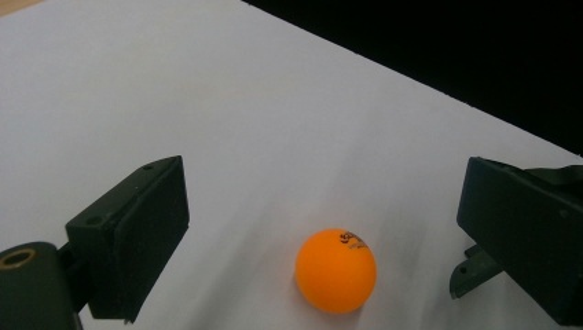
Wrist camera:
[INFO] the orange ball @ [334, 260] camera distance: 13.4cm
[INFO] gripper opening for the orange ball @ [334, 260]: 3.7cm
